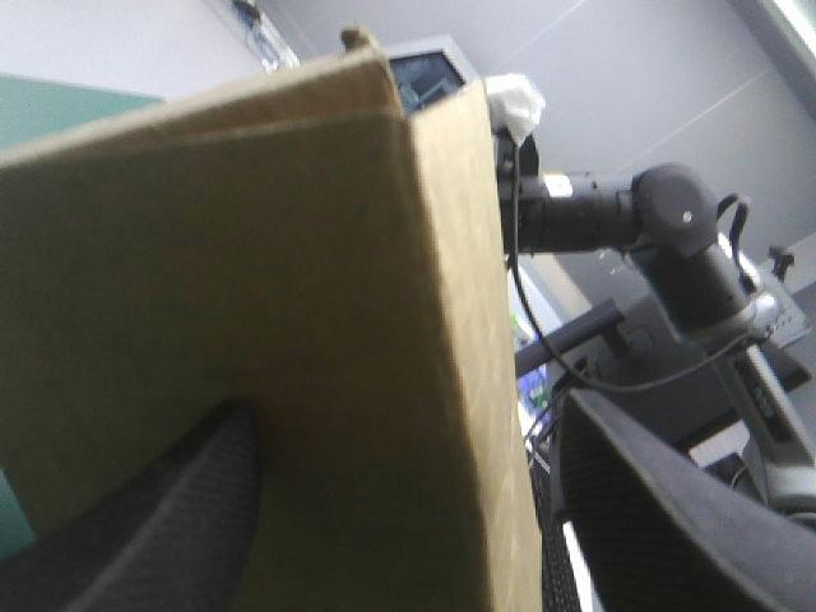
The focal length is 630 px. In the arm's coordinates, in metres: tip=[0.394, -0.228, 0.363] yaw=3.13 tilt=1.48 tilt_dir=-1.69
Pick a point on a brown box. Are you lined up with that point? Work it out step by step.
Brown box: pixel (255, 279)
Where the gripper would land if lowered straight down: (318, 499)
Error right in the image ≈ -0.042 m
Error up in the image ≈ 0.003 m
Image right, in the arm's axes = (cos(yaw), sin(yaw)) = (cos(3.13), sin(3.13)) = (-1.000, 0.012)
Image up, in the arm's axes = (-sin(yaw), cos(yaw)) = (-0.012, -1.000)
Move = error right × image right + error up × image up = -0.042 × (-1.000, 0.012) + 0.003 × (-0.012, -1.000) = (0.042, -0.004) m
Goal = tip + move = (0.394, -0.228) + (0.042, -0.004) = (0.436, -0.232) m
Distance to move = √(0.042² + (-0.004)²) = 0.042 m
Lined up (within 0.02 m)? 0.042 ≥ 0.02, so no
